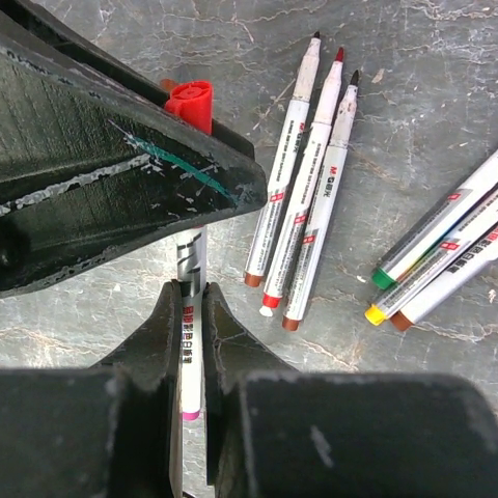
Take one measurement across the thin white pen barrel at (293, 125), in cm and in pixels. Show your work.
True size ≈ 12.2 cm
Edge pixels: (254, 275), (317, 38)
Size in pixels = √((317 − 254)² + (275 − 38)²) = 245 px
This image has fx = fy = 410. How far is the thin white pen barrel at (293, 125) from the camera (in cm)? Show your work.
Distance from the camera = focal length × true size / size in pixels = 410 × 12.2 / 245 = 20.4 cm
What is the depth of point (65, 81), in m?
0.083
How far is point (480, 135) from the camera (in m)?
0.182
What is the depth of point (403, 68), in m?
0.187
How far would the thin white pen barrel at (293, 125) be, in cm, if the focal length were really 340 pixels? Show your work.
Distance from the camera = focal length × true size / size in pixels = 340 × 12.2 / 245 = 16.9 cm
